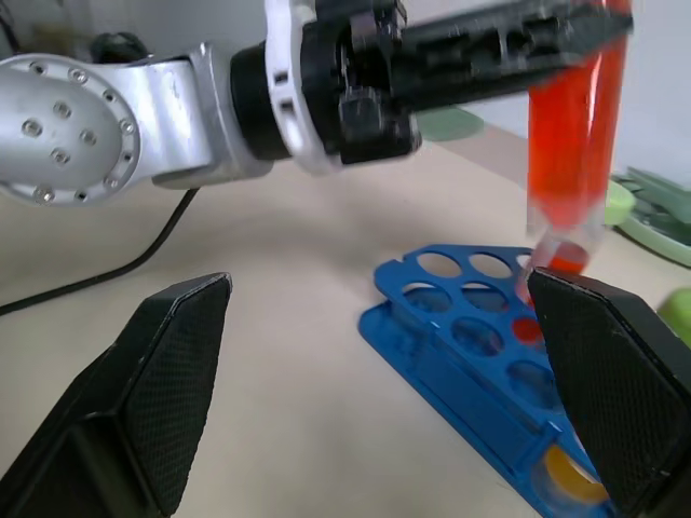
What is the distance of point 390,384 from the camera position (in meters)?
0.242

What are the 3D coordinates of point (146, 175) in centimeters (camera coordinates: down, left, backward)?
(-3.8, 8.6, -18.8)

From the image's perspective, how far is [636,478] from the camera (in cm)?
6.4

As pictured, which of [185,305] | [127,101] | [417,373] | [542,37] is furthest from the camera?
[417,373]

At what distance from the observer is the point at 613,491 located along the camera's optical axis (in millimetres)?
69

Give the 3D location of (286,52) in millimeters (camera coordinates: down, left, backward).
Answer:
(-79, 20, -161)

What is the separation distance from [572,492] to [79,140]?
253 millimetres

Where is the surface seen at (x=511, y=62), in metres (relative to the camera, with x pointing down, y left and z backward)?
(-0.065, -0.056, -0.138)

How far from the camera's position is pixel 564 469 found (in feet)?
0.602

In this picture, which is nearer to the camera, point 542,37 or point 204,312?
point 204,312

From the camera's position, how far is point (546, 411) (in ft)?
0.611

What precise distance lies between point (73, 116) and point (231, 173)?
6.5 centimetres

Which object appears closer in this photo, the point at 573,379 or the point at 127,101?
the point at 573,379

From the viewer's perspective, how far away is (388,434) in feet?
0.711

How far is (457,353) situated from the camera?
0.682ft

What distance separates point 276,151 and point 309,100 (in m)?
0.036

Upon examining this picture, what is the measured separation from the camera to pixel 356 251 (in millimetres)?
336

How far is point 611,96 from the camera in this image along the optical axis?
0.151 m

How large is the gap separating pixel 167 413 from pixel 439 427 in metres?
0.188

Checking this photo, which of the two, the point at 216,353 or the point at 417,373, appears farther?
the point at 417,373

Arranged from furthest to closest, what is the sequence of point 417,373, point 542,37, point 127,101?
point 417,373
point 127,101
point 542,37

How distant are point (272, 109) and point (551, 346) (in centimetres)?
14.1

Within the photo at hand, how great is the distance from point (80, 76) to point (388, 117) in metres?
0.123
